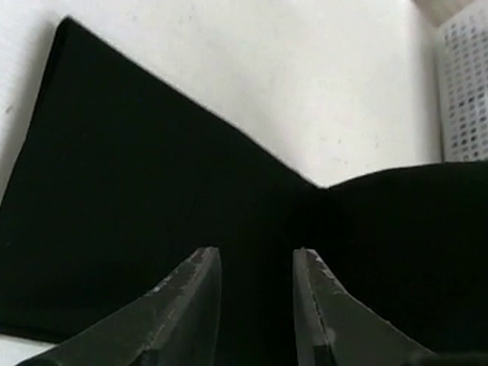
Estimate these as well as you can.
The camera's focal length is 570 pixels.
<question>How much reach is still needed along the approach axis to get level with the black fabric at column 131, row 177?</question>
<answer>12.3cm</answer>
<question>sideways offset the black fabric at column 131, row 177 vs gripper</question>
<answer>7.1cm left</answer>
